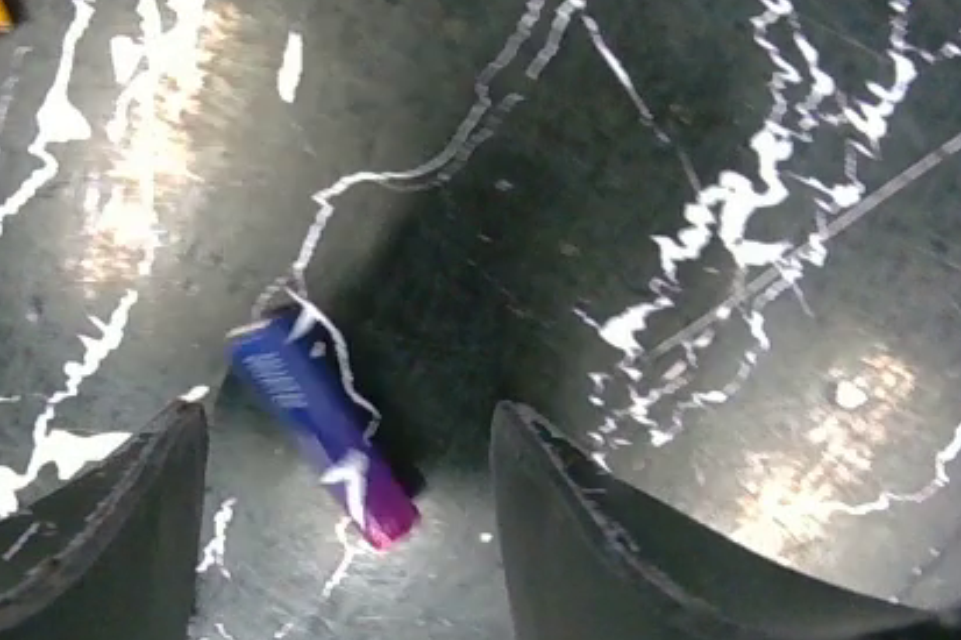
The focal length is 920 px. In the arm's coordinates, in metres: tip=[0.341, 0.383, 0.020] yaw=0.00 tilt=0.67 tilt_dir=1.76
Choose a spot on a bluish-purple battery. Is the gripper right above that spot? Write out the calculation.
Bluish-purple battery: at (273, 359)
Spot straight below the gripper: (355, 420)
Offset right in the picture: about -0.014 m
Offset up in the picture: about 0.010 m
Picture right, in the arm's axes = (cos(yaw), sin(yaw)) = (cos(0.00), sin(0.00)) = (1.000, 0.000)
Picture up, in the arm's axes = (-sin(yaw), cos(yaw)) = (0.000, 1.000)
Move = offset right * picture right + offset up * picture up = -0.014 * (1.000, 0.000) + 0.010 * (0.000, 1.000) = (-0.014, 0.010) m
New position = tip + move = (0.341, 0.383) + (-0.014, 0.010) = (0.327, 0.393) m
Distance to move = sqrt((-0.014)^2 + 0.010^2) = 0.017 m
Lined up (within 0.02 m)? 0.017 < 0.02, so yes
